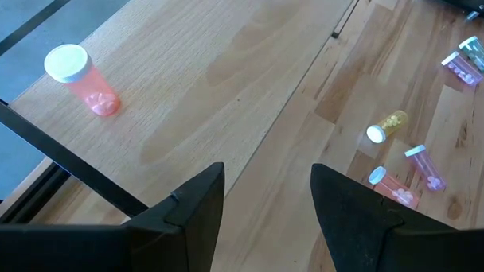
1. If motion from the yellow bottle seen at <379, 131>'s position to the pink bottle seen at <69, 66>'s position continued one more equal step, would it end up to the right or left of the pink bottle seen at <69, 66>?
[A] right [B] left
[B] left
2. If you crop this photo from the bottom edge upward, is the yellow bottle seen at <379, 131> the last of the two to be cut away, compared with the pink bottle seen at <69, 66>?
[A] yes [B] no
[B] no
3. If a second camera were placed far out along the first camera's view direction, facing back at it, which object would it see as closer, the yellow bottle seen at <379, 131> or the pink bottle seen at <69, 66>?
[A] the yellow bottle [B] the pink bottle
[A] the yellow bottle
4. In a copy of this image mirrored left-to-right, is the yellow bottle seen at <379, 131> to the right or left of the pink bottle seen at <69, 66>?
[A] right [B] left
[B] left
5. When painting this scene from back to front, would the yellow bottle seen at <379, 131> be painted before the pink bottle seen at <69, 66>?
[A] no [B] yes
[B] yes
